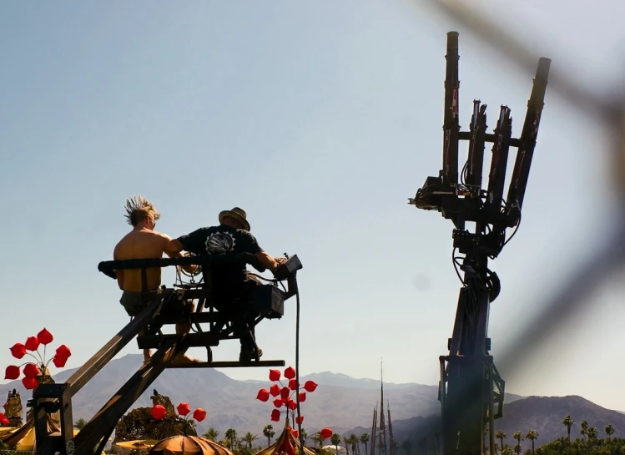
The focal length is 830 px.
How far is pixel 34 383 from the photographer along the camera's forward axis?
16.6m

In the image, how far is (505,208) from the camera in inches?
779

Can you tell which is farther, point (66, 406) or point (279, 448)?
point (279, 448)

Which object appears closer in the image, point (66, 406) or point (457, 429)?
point (66, 406)

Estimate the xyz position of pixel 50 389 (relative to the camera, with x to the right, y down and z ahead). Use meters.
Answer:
(-2.31, 1.43, 7.35)

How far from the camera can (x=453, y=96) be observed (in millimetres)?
20766

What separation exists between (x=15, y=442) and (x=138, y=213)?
17029 millimetres

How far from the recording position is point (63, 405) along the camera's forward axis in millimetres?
7324

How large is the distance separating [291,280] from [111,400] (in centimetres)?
254

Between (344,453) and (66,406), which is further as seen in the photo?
(344,453)

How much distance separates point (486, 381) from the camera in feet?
51.0

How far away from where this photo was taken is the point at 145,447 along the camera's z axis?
2792cm

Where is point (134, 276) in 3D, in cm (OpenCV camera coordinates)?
(-208, 58, 977)

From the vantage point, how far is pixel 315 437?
106ft

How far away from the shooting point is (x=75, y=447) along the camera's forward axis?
8.07 m

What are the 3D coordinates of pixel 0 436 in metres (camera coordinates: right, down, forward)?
(-9.77, 6.53, 26.09)

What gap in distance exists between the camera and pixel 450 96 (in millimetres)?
20797

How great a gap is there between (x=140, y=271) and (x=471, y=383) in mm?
7892

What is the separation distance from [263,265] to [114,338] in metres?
1.87

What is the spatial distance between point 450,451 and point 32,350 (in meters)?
8.37

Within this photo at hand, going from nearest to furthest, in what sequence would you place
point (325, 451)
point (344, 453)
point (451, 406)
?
point (451, 406)
point (325, 451)
point (344, 453)

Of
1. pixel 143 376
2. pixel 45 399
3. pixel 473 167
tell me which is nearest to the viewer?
pixel 45 399

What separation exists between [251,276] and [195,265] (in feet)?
2.25
